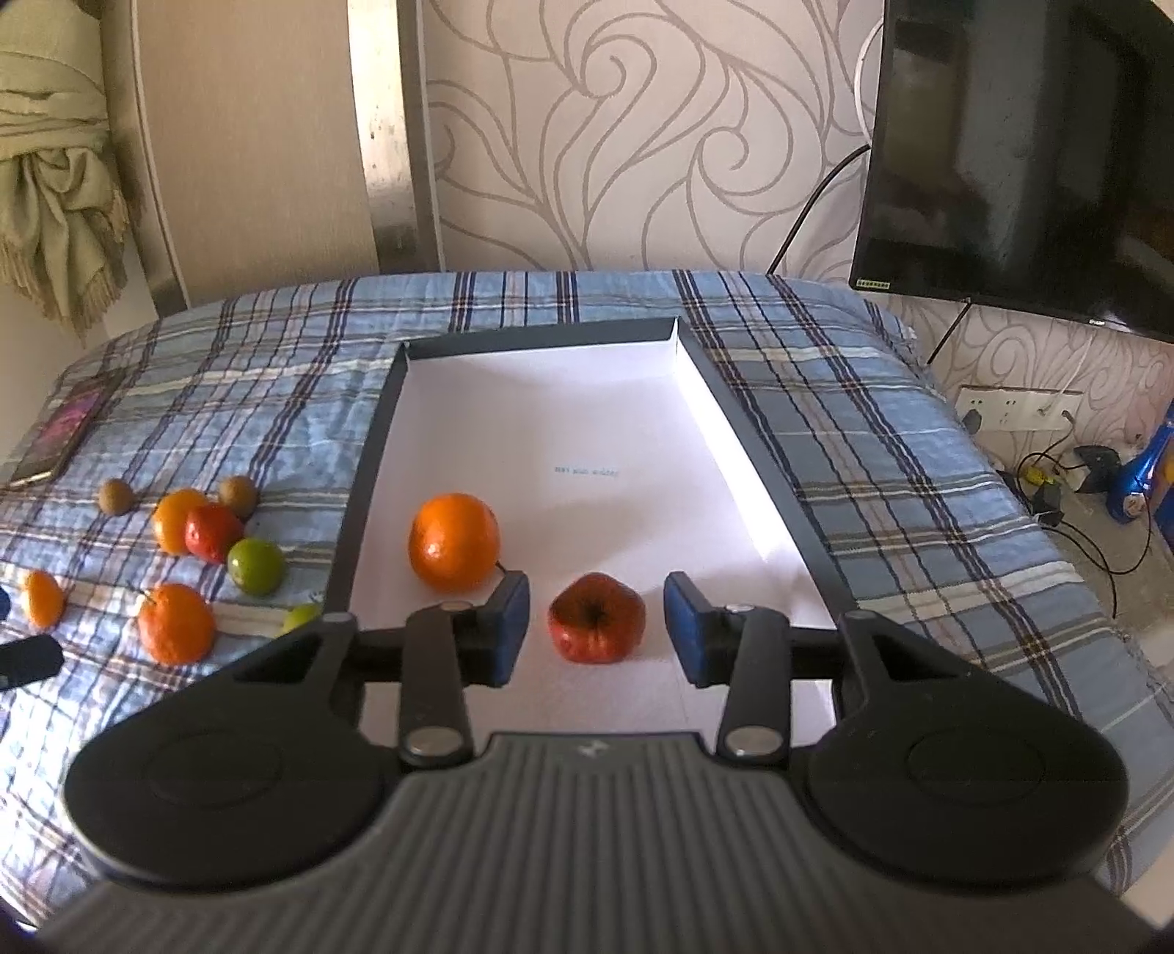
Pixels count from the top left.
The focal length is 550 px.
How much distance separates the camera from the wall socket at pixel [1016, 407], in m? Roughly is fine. 0.72 metres
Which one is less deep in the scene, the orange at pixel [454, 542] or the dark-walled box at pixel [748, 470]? the orange
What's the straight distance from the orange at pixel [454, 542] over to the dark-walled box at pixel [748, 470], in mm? 133 millimetres
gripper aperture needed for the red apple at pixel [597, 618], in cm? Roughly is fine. 3 centimetres
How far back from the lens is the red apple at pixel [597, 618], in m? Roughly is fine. 0.17 metres
